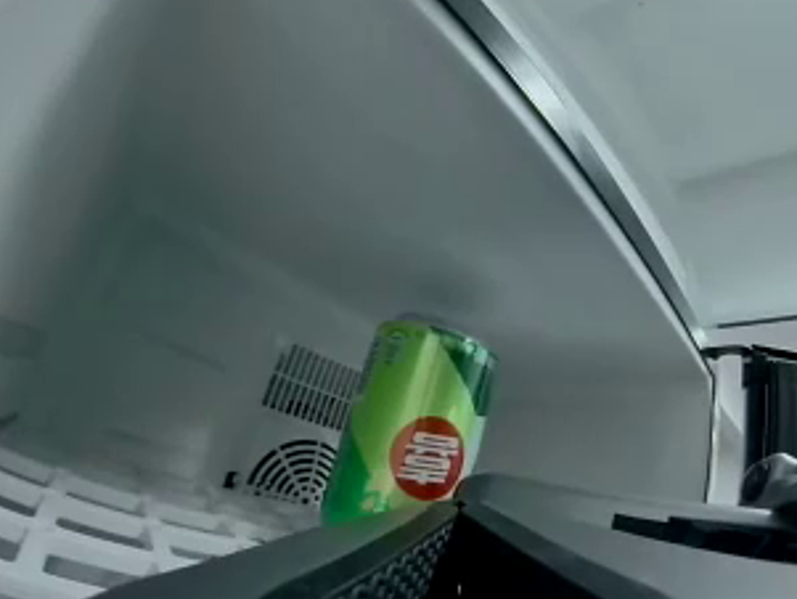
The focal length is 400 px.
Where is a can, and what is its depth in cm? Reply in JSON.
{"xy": [411, 420], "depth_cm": 16.2}
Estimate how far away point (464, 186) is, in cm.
14.8
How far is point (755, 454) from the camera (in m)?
0.232
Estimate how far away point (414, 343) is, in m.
0.176
